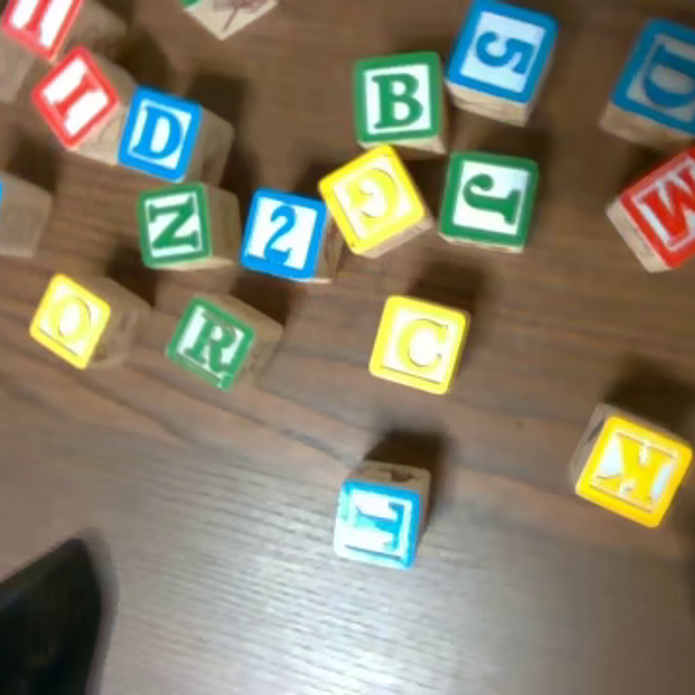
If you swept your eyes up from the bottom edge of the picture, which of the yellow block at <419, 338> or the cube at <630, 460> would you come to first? The cube.
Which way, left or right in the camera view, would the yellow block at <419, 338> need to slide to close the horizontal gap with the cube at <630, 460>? Right.
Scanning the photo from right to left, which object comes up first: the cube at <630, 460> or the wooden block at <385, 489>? The cube.
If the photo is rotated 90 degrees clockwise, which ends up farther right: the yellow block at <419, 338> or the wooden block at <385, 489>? The yellow block.
